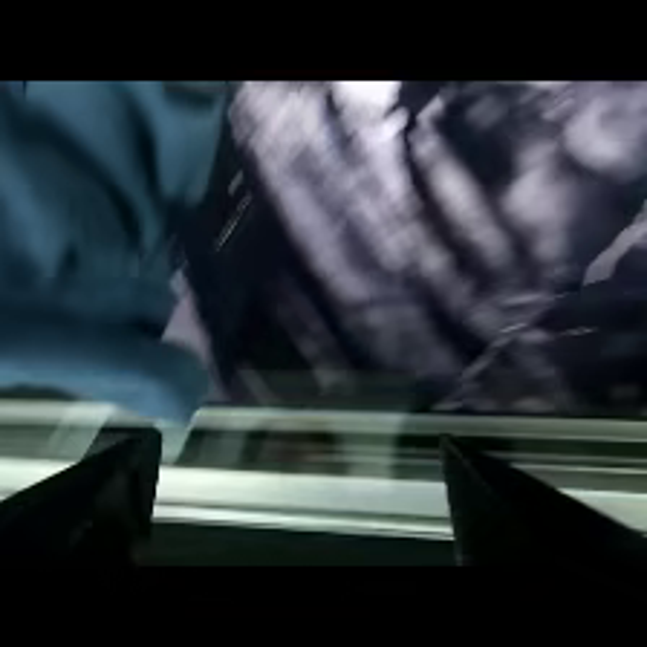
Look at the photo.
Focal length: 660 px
range to the surface at (215, 483) (cm):
39
the surface at (229, 148) depth (cm):
29
real distance the surface at (547, 324) to the surface at (518, 388) (cm):
4
the surface at (229, 148) / the surface at (417, 313) distance (cm):
11
more remote of the surface at (21, 116) and the surface at (518, 388):
surface at (518, 388)
range to the surface at (417, 313) (cm):
31
